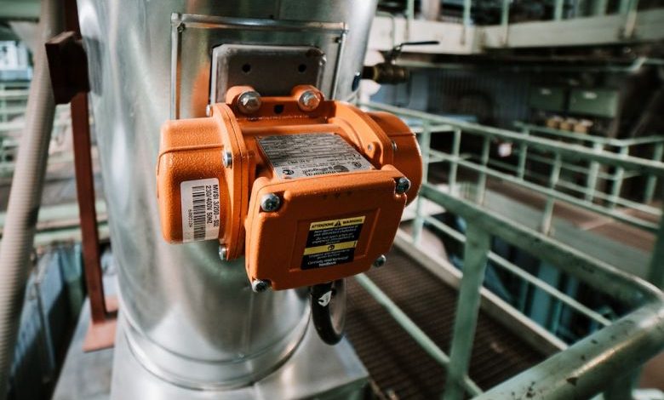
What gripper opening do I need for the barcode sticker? approx. 3.0 cm
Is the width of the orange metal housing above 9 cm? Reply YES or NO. YES
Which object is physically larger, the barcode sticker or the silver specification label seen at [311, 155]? the silver specification label
